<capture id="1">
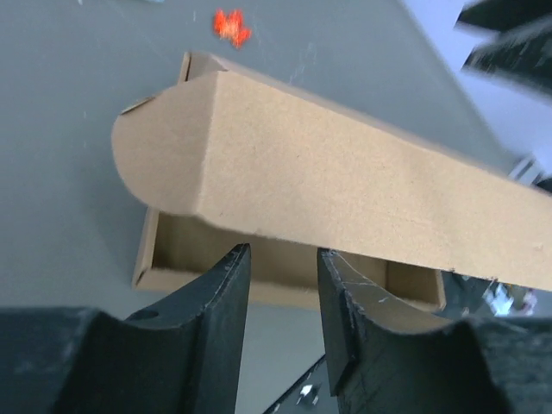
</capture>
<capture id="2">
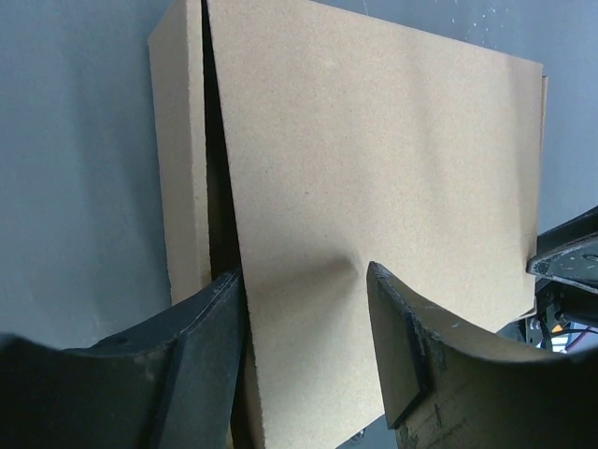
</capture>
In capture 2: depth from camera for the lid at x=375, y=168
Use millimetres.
161 mm
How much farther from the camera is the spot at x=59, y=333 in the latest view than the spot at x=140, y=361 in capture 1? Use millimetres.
113 mm
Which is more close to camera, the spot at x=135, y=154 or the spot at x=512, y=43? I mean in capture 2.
the spot at x=135, y=154
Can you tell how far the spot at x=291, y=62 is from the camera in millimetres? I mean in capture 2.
133 mm
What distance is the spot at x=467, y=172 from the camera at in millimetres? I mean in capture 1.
189 mm
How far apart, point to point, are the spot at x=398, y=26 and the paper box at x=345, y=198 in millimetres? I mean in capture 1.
595 mm
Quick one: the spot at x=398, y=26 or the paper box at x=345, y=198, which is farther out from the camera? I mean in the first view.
the spot at x=398, y=26
